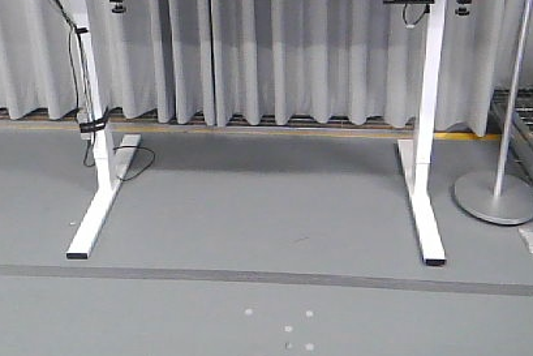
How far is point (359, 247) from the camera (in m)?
1.970
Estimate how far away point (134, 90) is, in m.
2.567
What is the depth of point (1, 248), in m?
1.982
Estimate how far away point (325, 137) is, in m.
2.545
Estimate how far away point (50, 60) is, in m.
2.548
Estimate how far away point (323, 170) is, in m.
2.319
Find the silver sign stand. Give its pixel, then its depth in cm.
(489, 197), 216.6 cm
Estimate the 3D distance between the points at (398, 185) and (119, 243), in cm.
96.5
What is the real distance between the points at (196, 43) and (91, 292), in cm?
103.7
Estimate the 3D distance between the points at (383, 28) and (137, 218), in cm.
111.6
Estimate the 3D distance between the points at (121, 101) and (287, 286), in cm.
115.9
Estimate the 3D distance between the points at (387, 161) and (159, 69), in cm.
93.7
